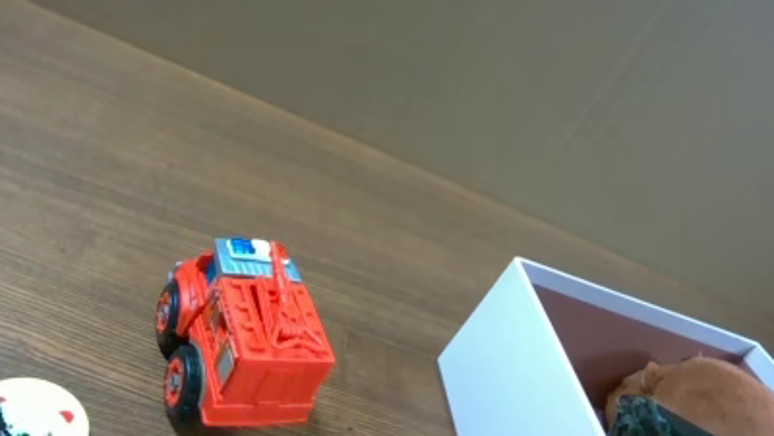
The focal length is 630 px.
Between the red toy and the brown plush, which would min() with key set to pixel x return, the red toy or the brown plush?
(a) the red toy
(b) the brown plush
a
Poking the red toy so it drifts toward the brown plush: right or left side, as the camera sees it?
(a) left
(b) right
a
